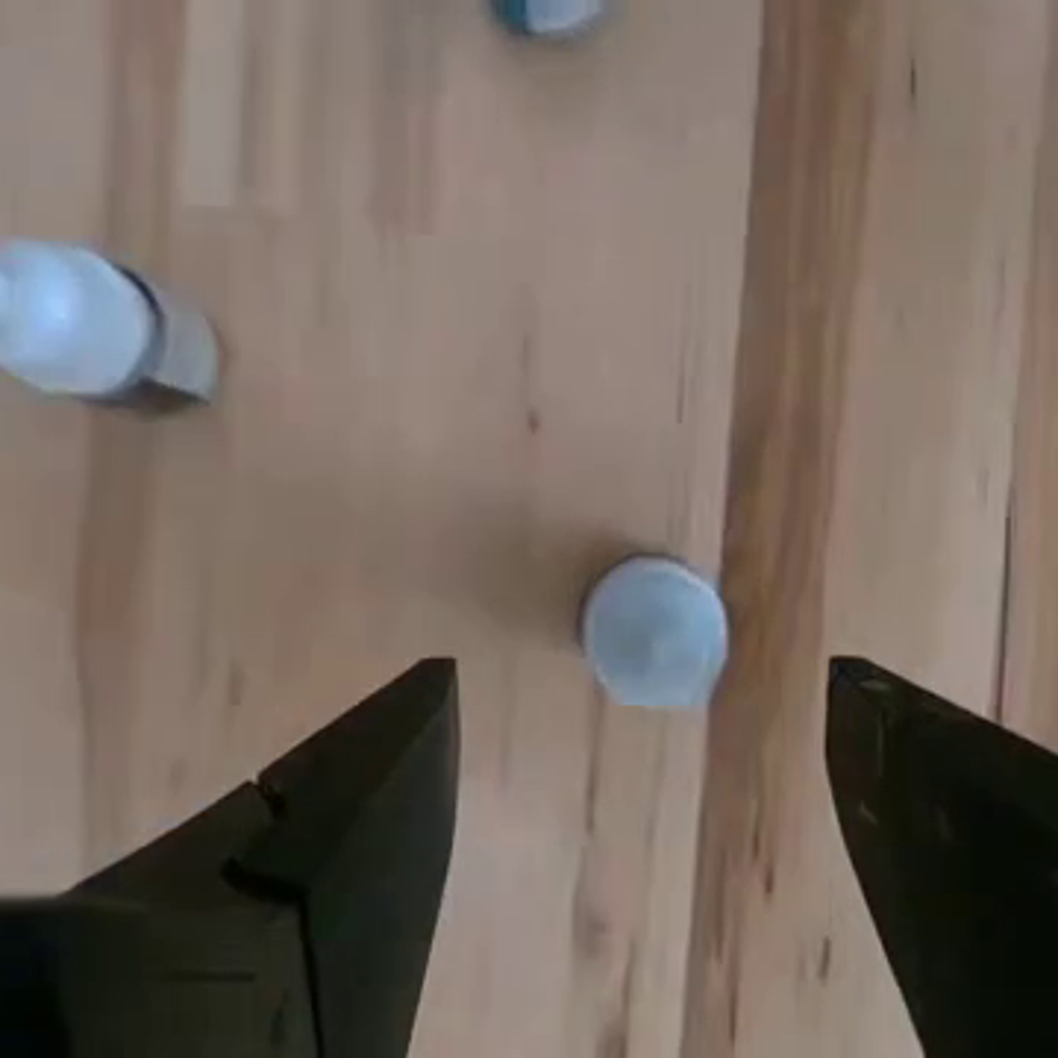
After img = np.fliplr(img), which side of the white bottle cap at column 653, row 621 is the tiny white-capped bottle at column 60, row 312 on, left or right?
right
To shift the view from the tiny white-capped bottle at column 60, row 312 toward the white bottle cap at column 653, row 621, should the camera pan right or left?
right
